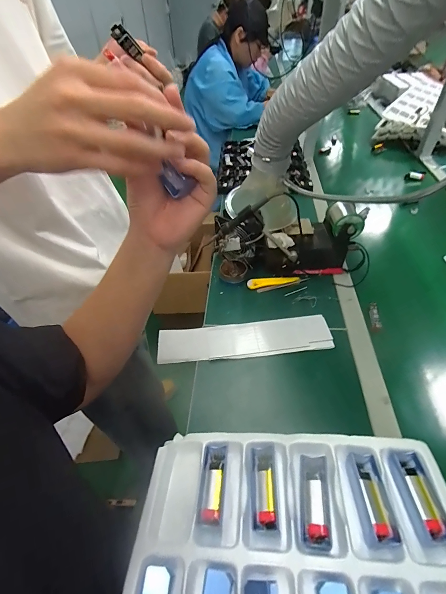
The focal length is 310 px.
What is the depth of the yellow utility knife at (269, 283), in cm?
72.4
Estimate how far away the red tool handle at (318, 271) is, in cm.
74.0
